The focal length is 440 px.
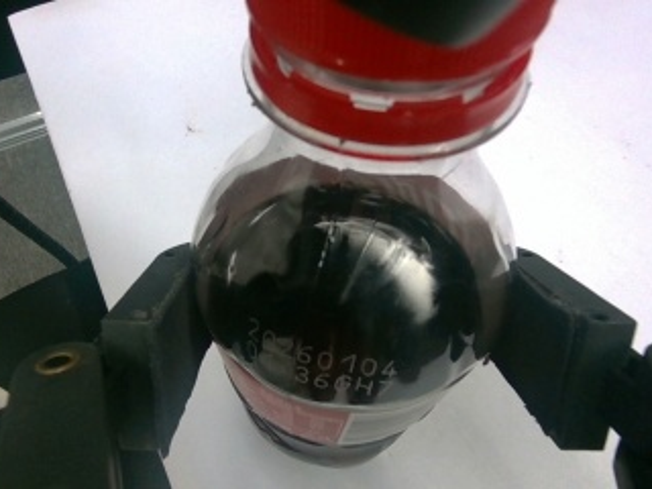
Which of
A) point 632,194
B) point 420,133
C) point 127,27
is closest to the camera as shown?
point 420,133

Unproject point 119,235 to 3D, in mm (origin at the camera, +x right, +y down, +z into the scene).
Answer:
(-114, -5, 239)

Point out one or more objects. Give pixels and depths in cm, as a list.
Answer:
- cola bottle (351, 306): 7.3 cm

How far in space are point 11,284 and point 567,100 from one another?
3.051ft

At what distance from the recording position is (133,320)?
6.8 cm

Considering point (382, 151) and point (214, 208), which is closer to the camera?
point (382, 151)

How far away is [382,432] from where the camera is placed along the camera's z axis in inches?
3.85

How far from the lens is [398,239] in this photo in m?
0.071

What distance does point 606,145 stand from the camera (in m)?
0.275

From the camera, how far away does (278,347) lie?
7.7cm

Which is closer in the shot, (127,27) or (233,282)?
(233,282)

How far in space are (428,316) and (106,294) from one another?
0.640 feet

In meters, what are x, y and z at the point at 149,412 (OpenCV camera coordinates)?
(-0.029, 0.027, 0.071)

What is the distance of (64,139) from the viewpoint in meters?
0.278

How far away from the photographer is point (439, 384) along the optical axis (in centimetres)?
8.3

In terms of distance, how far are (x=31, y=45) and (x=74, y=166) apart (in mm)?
138

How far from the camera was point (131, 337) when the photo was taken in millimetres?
68

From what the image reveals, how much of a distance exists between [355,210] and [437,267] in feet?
0.055
